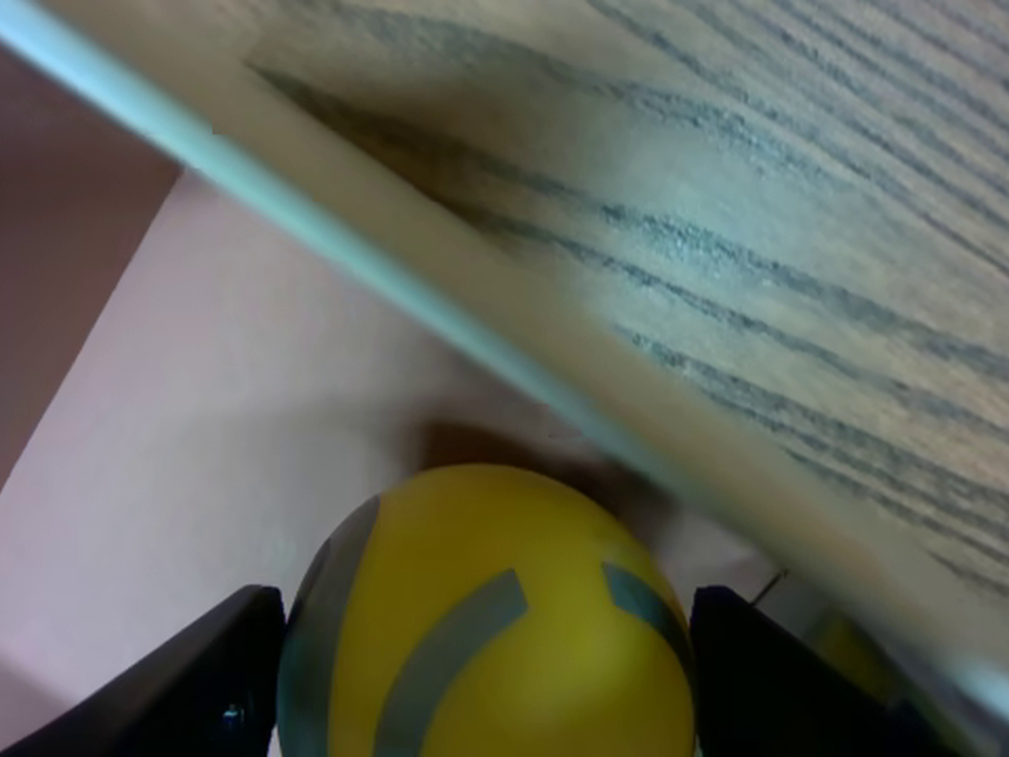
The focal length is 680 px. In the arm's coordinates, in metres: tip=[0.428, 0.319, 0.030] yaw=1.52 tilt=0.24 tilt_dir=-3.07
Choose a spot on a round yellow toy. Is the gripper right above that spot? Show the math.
Round yellow toy: at (488, 631)
Where the gripper would land: (473, 626)
Offset right in the image ~ 0.002 m
Offset up in the image ~ 0.009 m
Image right, in the arm's axes = (cos(yaw), sin(yaw)) = (cos(1.52), sin(1.52)) = (0.051, 0.999)
Image up, in the arm's axes = (-sin(yaw), cos(yaw)) = (-0.999, 0.051)
Move = offset right * image right + offset up * image up = 0.002 * (0.051, 0.999) + 0.009 * (-0.999, 0.051) = (-0.009, 0.002) m
Target = tip + move = (0.428, 0.319) + (-0.009, 0.002) = (0.419, 0.321) m
Distance to move = sqrt((-0.009)**2 + 0.002**2) = 0.009 m
Lined up (within 0.02 m)? 0.009 < 0.02, so yes
